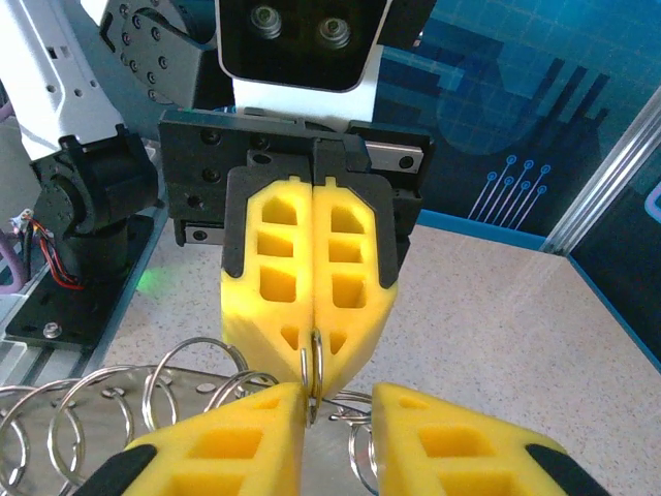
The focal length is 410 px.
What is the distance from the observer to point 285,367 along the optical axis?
10.3cm

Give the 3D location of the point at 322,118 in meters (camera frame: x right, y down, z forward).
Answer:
(-0.004, -0.053, 0.159)

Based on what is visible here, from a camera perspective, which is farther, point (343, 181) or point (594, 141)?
point (594, 141)

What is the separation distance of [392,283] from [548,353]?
511 mm

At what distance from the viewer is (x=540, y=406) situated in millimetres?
453

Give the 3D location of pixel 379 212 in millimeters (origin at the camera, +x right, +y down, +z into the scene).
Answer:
(15, -13, 127)

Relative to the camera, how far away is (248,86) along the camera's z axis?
148 millimetres

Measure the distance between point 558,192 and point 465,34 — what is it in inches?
14.41

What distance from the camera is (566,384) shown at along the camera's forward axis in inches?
19.50

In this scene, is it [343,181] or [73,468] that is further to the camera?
[73,468]

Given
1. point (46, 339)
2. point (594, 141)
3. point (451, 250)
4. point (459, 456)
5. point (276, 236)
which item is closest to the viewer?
point (459, 456)

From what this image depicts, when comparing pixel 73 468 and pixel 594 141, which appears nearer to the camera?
pixel 73 468

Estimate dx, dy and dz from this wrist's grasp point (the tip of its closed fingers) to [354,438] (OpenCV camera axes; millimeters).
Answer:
(18, 128, 259)

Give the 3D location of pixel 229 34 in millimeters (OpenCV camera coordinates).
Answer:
(-29, -62, 114)

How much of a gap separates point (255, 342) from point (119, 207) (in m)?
0.29

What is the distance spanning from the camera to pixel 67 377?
1.076 ft

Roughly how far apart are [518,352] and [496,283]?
14.0cm

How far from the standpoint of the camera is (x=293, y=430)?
7.6cm

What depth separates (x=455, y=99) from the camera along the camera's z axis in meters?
0.66

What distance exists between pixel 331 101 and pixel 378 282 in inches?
3.02

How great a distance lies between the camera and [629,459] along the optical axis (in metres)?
0.43

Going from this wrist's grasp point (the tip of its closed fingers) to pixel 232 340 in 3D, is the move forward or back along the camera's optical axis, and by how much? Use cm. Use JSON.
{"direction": "forward", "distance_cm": 2.2}

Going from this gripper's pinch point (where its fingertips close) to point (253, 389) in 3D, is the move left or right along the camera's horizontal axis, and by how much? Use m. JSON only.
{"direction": "left", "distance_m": 0.024}

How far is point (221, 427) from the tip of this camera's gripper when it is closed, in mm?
31

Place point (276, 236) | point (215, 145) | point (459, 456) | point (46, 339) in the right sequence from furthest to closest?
point (46, 339) > point (215, 145) > point (276, 236) > point (459, 456)

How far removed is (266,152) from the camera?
13.7 centimetres

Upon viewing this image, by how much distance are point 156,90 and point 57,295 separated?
9.98 inches
